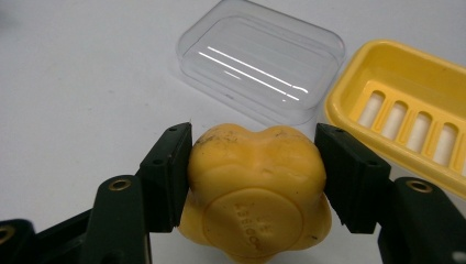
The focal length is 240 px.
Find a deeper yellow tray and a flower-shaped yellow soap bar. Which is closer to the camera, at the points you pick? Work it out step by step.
Deeper yellow tray: pixel (395, 102), depth ≈ 18.4 cm
Flower-shaped yellow soap bar: pixel (256, 212), depth ≈ 7.9 cm
Compare the depths: 7.9 < 18.4
Answer: flower-shaped yellow soap bar
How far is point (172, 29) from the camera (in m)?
0.243
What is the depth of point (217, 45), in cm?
22.9
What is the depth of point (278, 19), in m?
0.247
